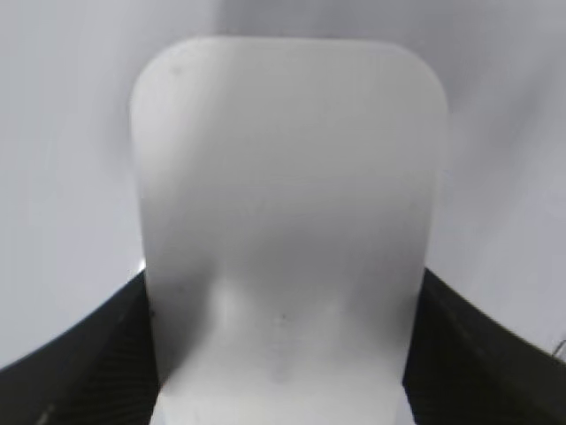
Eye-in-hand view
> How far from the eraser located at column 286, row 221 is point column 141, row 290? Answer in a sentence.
My estimate is 0.036 meters.
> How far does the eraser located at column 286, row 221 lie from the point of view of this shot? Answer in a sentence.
Its depth is about 0.097 meters.
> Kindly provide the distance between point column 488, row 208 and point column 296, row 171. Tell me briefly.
Straight line: 0.136 meters.
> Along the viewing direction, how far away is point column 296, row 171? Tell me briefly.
Maybe 0.094 meters.
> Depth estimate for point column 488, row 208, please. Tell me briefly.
Close to 0.196 meters.
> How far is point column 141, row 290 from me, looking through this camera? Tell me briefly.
Around 0.098 meters.
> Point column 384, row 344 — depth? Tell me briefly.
Approximately 0.106 meters.
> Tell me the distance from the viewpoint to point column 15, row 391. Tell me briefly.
0.064 meters or so.
